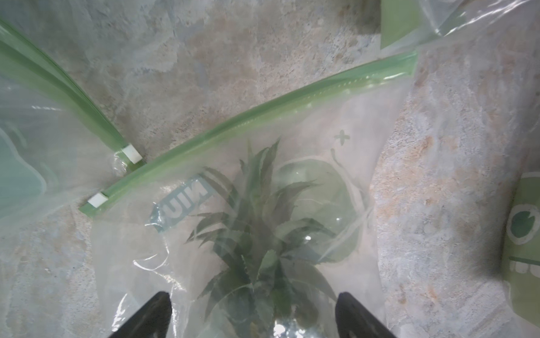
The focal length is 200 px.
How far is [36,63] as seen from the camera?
140 mm

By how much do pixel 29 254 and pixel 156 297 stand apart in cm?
18.3

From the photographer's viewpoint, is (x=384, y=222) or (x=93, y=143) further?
(x=384, y=222)

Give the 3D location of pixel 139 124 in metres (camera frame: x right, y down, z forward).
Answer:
(-0.108, -0.034, 0.162)

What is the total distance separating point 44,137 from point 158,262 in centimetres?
13.4

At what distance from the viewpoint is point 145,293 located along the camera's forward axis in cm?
18.6

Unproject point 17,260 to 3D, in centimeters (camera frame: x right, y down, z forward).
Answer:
(-22.3, 7.5, 15.7)

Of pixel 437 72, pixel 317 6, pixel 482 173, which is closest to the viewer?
pixel 317 6

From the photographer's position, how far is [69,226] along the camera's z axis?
162mm

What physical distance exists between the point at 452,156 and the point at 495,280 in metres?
0.19

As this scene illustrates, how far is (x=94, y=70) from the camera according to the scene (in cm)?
15.0

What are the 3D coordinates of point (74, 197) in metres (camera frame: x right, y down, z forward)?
(-0.167, 0.023, 0.159)

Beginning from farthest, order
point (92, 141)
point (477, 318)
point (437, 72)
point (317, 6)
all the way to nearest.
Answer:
point (477, 318), point (437, 72), point (317, 6), point (92, 141)

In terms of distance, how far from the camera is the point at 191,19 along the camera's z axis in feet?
0.52

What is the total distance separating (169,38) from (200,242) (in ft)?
0.53

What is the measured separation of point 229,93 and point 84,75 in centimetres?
11.0

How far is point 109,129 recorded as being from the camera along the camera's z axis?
15.8cm

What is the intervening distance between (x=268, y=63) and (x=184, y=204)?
0.14 m

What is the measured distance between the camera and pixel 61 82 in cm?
14.6

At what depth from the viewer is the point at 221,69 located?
170 millimetres

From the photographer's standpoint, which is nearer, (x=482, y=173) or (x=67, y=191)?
(x=67, y=191)

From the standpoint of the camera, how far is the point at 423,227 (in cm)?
24.7

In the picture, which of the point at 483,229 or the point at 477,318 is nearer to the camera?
the point at 483,229
